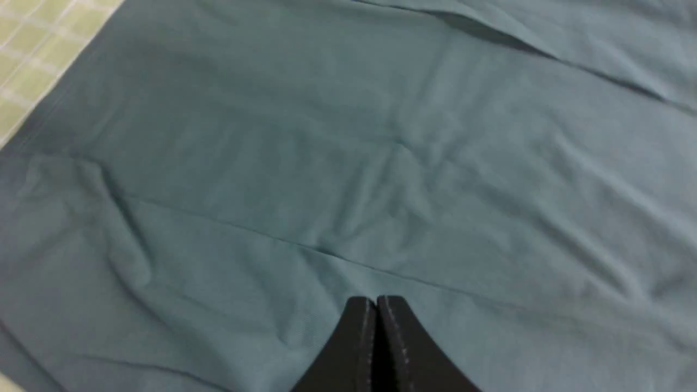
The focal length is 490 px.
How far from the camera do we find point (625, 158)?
29.8 cm

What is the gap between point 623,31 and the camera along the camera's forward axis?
1.102 ft

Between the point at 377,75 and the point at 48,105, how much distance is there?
296 mm

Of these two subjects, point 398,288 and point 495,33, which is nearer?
point 398,288

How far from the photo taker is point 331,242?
313 millimetres

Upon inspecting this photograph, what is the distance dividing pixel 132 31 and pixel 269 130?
19.8 centimetres

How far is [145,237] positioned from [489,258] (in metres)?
0.234

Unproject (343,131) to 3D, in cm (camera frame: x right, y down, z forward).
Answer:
(-1.1, -5.2, 34.8)

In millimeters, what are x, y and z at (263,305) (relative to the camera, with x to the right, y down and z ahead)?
(-59, 62, 304)

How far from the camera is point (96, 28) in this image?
0.471 metres

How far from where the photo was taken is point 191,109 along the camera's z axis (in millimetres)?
394

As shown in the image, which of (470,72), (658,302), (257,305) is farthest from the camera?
(470,72)

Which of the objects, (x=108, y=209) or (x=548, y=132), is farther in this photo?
(x=108, y=209)

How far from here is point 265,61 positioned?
396 millimetres

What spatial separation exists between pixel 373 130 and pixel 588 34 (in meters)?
0.161

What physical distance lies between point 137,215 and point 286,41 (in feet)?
0.585

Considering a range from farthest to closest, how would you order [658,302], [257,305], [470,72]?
[470,72], [257,305], [658,302]

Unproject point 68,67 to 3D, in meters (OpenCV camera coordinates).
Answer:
(-0.265, -0.126, 0.454)

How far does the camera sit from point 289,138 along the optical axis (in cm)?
35.7

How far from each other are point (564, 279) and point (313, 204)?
6.25 inches

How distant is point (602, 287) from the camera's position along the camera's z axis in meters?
0.268

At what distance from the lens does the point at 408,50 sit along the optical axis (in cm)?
36.7

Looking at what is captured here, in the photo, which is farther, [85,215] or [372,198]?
[85,215]
